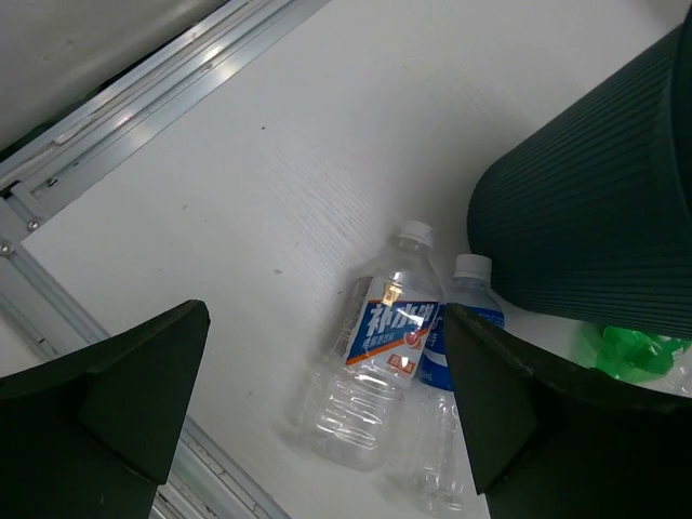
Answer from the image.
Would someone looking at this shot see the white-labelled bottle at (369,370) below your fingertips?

yes

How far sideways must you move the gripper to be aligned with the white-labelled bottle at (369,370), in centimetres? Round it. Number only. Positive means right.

3

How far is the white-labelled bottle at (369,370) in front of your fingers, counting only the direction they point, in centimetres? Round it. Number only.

6

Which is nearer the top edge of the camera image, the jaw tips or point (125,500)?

the jaw tips

